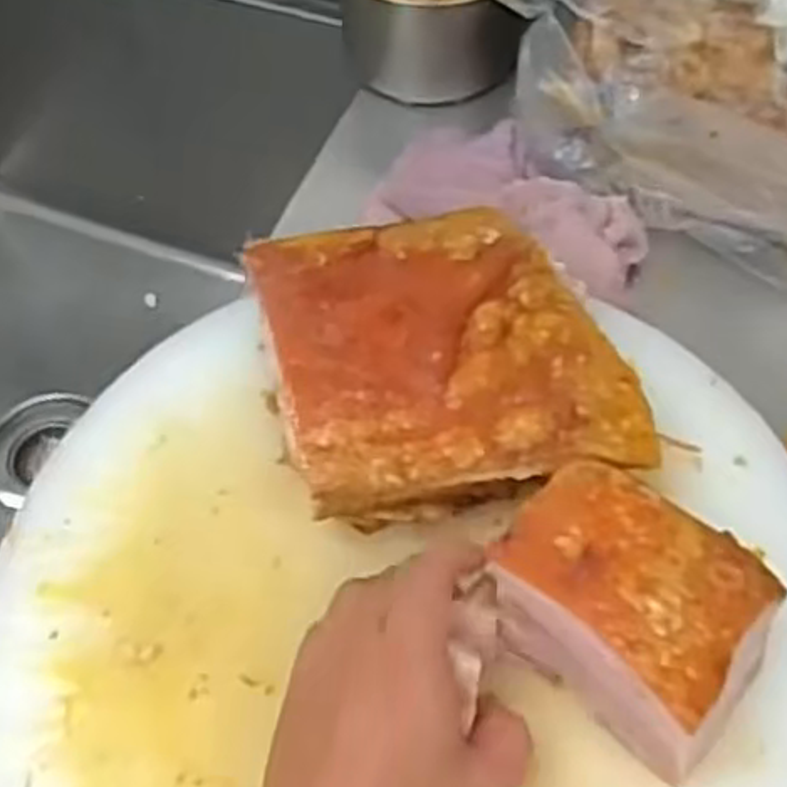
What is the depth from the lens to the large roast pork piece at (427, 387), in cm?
48.4
